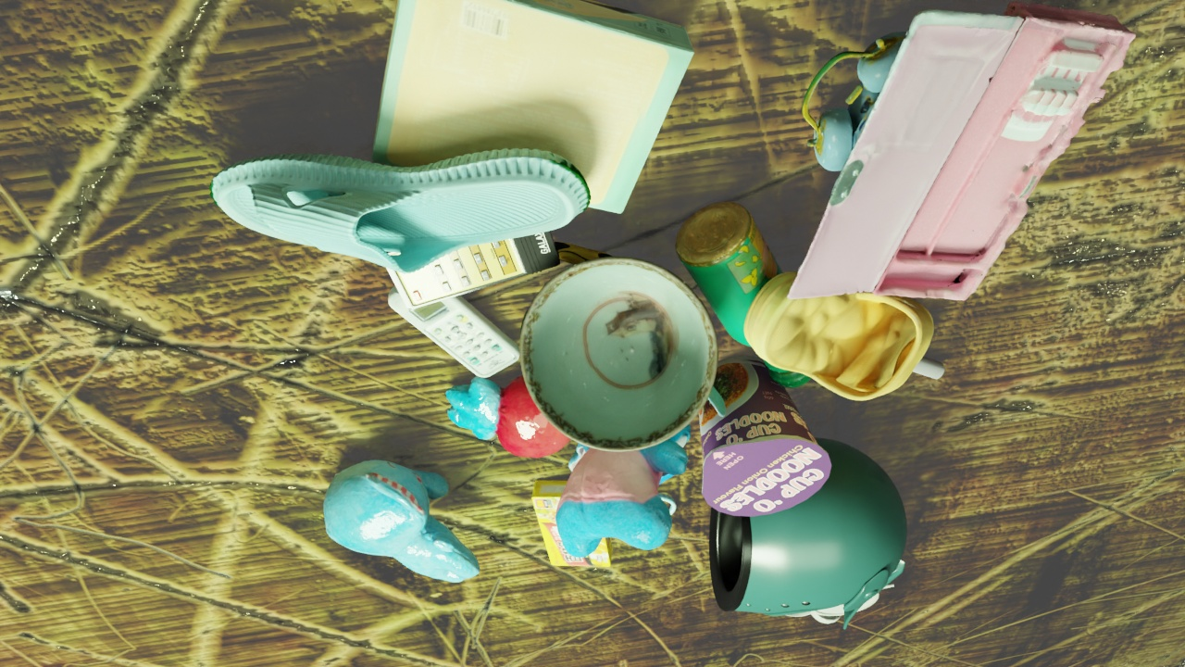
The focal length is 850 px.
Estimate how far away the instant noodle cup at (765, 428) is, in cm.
83.0
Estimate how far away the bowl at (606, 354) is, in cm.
71.5
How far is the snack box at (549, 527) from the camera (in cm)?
99.7
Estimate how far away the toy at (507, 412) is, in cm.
83.0
